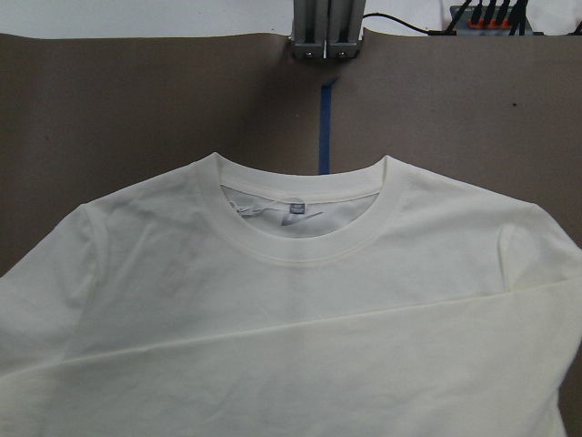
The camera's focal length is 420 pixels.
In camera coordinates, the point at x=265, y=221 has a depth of 15.3 inches.
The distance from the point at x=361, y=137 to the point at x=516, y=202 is 6.0 inches.
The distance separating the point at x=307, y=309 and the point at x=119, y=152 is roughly 9.3 inches.
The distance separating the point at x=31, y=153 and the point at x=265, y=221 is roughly 9.6 inches.
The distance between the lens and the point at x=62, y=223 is 15.5 inches.
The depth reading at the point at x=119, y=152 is 16.2 inches.
